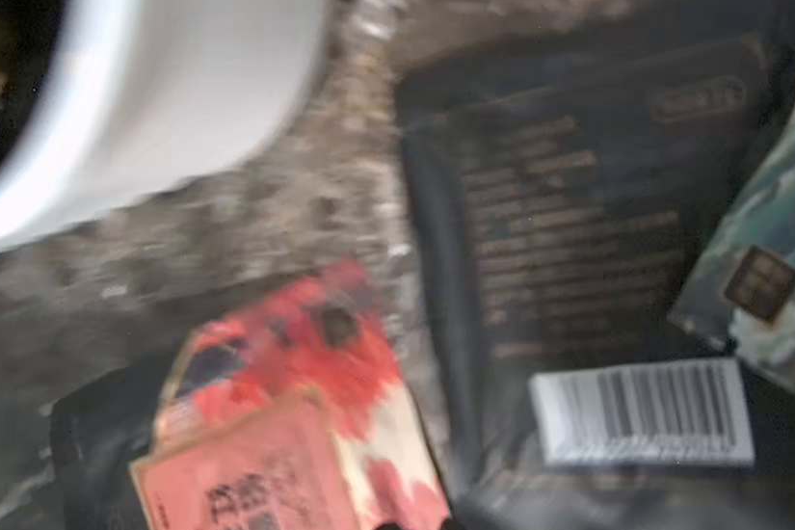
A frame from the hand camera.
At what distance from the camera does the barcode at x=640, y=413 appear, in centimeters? approx. 11.5 centimeters
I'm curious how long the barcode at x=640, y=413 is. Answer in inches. approx. 1.4 inches
